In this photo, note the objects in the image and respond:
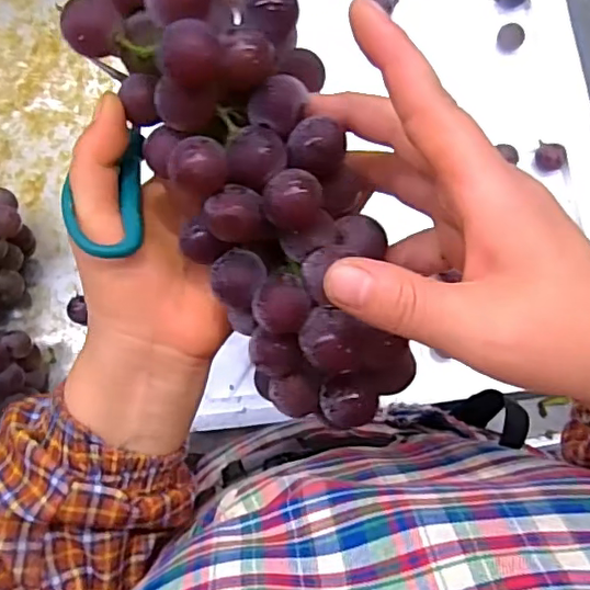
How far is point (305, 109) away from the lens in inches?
9.69

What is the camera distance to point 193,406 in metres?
0.30

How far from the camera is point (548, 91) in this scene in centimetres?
54.1

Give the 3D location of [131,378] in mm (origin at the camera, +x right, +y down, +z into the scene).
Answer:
(-77, 39, 275)

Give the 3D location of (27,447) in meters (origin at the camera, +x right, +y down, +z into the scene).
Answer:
(-0.125, 0.071, 0.273)

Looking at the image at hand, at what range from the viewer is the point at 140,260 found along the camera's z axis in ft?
0.88

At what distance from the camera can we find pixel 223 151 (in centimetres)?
24.0

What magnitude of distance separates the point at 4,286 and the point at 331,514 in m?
0.35

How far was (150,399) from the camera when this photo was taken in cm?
28.0

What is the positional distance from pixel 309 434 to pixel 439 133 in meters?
0.25

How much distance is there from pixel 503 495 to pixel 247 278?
0.443ft

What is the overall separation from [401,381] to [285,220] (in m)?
0.09

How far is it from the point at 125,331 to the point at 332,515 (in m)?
0.12

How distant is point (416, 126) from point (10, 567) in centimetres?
25.6

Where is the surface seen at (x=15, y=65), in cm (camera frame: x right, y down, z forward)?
(-25.9, -21.1, 54.5)

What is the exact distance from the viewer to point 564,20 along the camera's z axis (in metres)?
0.54

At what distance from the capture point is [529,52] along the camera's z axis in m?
0.55

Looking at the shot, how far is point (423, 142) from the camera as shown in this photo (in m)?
0.21
